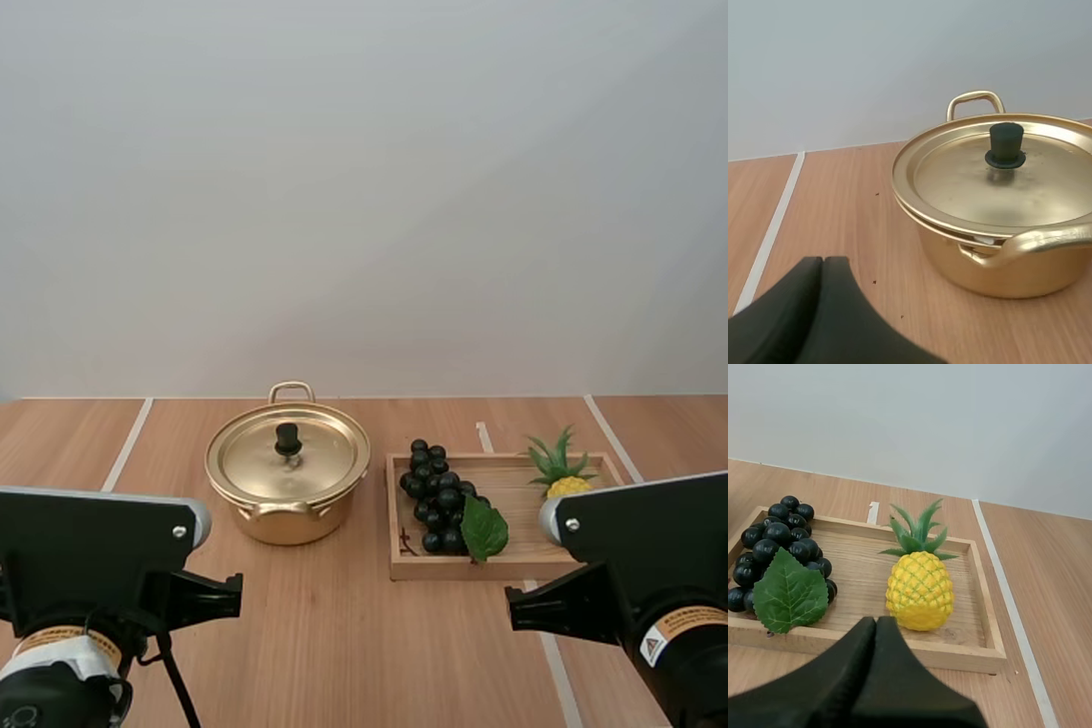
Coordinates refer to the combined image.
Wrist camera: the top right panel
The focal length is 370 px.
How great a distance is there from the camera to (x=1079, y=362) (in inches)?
8.95

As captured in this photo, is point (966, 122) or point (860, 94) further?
point (860, 94)

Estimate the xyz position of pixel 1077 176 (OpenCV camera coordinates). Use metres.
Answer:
(0.112, -0.004, 0.263)

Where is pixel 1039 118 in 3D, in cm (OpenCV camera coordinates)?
(11.1, -5.4, 33.5)

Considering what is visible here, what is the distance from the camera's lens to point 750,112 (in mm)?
462

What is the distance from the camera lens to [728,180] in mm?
459

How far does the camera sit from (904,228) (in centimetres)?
34.6

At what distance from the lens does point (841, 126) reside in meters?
0.48

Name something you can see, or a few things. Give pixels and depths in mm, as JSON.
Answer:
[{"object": "lid", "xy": [1057, 180], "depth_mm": 259}, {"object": "small knob", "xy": [1006, 142], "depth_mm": 265}]

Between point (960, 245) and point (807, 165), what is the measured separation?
0.29m

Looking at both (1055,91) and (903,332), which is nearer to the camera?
(903,332)

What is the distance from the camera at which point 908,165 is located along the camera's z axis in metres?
0.29

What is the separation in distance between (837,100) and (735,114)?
136mm

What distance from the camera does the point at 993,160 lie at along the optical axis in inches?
10.79

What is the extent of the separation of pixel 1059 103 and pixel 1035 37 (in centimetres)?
9.0

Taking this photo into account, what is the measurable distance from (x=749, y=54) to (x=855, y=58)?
0.13 m

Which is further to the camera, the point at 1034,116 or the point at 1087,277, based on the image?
the point at 1034,116

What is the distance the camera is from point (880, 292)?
0.28 metres
